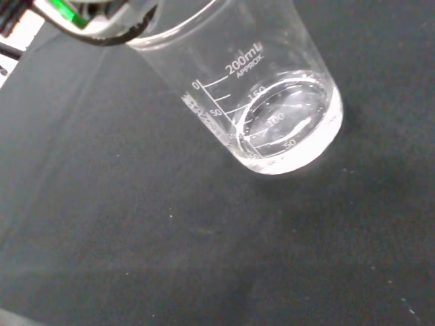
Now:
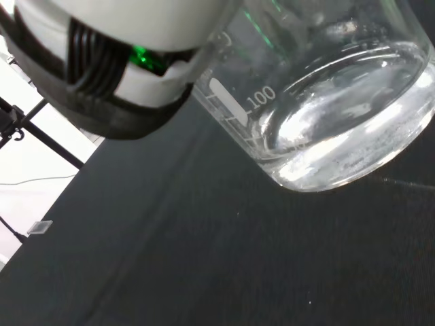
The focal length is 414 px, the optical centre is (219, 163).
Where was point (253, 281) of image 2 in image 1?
[126, 209]
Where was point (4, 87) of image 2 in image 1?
out of view
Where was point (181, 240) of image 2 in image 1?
[66, 186]
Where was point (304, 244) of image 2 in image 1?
[165, 172]
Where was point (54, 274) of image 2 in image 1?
out of view
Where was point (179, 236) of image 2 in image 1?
[64, 183]
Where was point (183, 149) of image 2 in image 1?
[66, 102]
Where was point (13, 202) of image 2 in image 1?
out of view
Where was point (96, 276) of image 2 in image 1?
out of view
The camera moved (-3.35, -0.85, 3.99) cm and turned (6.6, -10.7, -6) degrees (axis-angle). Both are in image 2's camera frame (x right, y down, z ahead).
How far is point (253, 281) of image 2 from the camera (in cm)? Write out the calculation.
In image 1: (126, 209)
Lens distortion: small
Without the rotation = (126, 209) rotated by (-6.6, 10.7, 6) degrees = (197, 250)
Disparity in x = 197 - 253 = -56 px
Pixels from centre = 197 - 219 = -22 px
Depth = (focal length * move right - pixels from centre * move ahead) / disparity = (414 * (-3.35) - (-22) * 3.99) / (-56) = (-1386.9 - (-87.78)) / (-56) = -1299.12 / (-56) = 23.2 cm
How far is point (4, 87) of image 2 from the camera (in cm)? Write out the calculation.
In image 1: out of view, so can't triangulate
Estimated depth ≈ 225.2 cm
